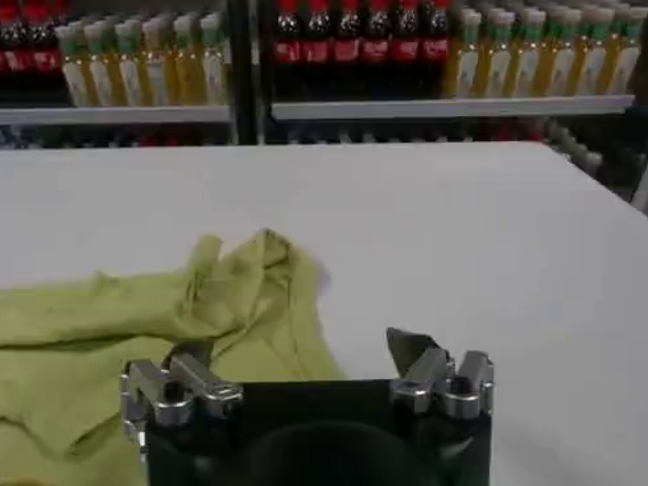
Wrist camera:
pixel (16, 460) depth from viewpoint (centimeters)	22.9
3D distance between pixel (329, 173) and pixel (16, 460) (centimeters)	44.6
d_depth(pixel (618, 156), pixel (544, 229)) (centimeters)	74.2
